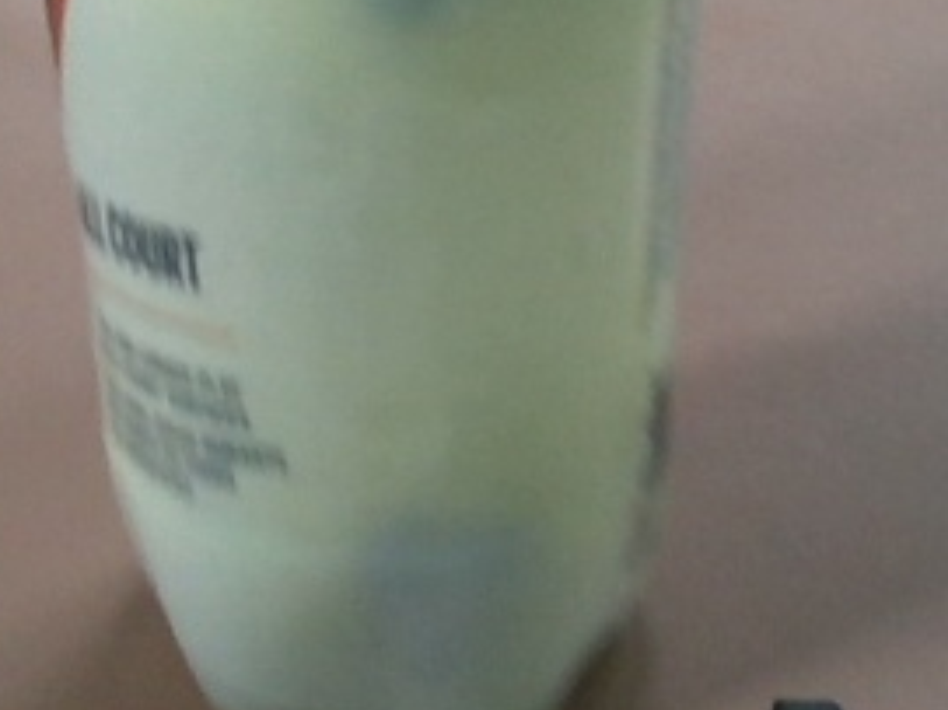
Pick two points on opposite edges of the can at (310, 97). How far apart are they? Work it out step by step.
True span ~ 6.6 cm
Opposite edges: (61, 97), (687, 97)
Span in the image = 687 - 61 = 626 px
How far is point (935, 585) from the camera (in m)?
0.200
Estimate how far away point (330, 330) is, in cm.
13.8
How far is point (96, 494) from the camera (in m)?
0.220
